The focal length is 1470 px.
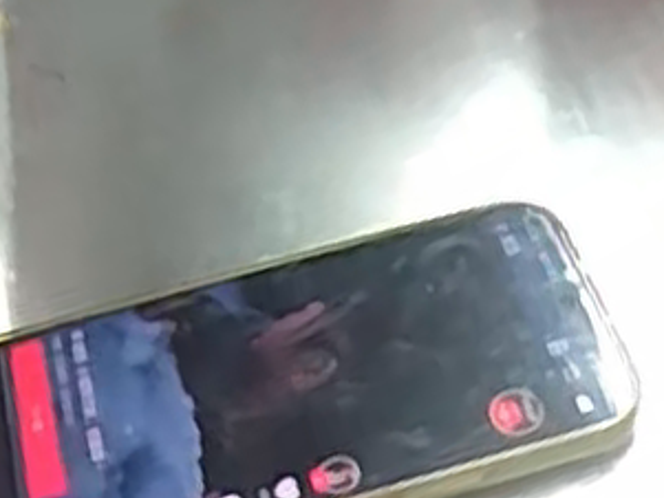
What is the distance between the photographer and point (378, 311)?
1.168ft

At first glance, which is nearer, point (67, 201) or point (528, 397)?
point (528, 397)

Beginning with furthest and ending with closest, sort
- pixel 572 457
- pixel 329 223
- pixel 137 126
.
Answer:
1. pixel 137 126
2. pixel 329 223
3. pixel 572 457

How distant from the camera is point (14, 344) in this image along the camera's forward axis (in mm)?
363

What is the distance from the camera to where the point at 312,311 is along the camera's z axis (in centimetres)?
36.0

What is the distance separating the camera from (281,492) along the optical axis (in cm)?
32.8

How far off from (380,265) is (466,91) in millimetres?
82

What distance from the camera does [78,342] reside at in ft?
1.19

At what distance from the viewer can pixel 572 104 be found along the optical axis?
41.8cm

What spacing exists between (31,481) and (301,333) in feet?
0.23

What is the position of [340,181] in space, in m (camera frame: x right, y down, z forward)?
(0.002, -0.018, 0.403)

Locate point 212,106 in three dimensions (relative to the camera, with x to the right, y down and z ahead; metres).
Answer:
(-0.034, -0.041, 0.424)

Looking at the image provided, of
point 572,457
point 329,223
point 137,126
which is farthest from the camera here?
point 137,126

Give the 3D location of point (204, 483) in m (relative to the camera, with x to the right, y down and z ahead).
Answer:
(-0.028, 0.052, 0.330)

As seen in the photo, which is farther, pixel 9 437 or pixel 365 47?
pixel 365 47

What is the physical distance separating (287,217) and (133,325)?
0.06m

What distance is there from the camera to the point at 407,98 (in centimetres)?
42.7

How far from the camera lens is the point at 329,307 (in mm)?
360

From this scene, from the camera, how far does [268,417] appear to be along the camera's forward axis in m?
0.34

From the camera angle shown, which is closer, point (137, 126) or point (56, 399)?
point (56, 399)

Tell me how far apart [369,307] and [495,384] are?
38 mm

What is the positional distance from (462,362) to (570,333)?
27mm

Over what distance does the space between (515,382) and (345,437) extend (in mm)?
42
